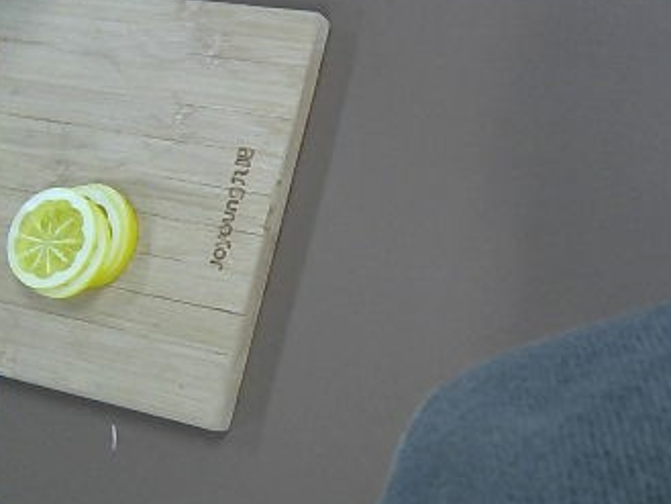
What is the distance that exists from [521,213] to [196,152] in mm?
192

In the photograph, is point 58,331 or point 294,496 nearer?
point 294,496

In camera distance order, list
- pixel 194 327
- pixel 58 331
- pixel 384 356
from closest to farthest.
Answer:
pixel 384 356
pixel 194 327
pixel 58 331

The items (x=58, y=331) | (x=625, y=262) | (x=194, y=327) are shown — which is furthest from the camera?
(x=58, y=331)

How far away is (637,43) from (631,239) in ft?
0.341

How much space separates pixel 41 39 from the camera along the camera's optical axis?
61.7 centimetres

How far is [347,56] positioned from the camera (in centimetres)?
54.5

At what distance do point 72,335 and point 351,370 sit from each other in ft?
0.558

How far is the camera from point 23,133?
0.608m

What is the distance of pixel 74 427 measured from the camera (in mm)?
569

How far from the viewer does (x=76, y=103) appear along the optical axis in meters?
0.597

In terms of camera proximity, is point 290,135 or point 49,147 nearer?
point 290,135

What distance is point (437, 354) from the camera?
489 mm

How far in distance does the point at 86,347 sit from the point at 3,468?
0.095 metres

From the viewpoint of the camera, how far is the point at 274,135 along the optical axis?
537 mm

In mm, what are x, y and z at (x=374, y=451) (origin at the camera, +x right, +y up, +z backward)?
(20, -105, -492)

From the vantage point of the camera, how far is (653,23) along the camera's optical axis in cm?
47.6

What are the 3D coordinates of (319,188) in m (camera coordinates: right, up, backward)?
(-0.009, 0.035, -0.535)

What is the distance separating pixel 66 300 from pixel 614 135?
0.326 meters

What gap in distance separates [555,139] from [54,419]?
0.333 metres

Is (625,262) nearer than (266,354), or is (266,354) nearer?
(625,262)

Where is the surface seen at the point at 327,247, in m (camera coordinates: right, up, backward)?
(-0.004, 0.002, -0.526)

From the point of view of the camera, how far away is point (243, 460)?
522mm
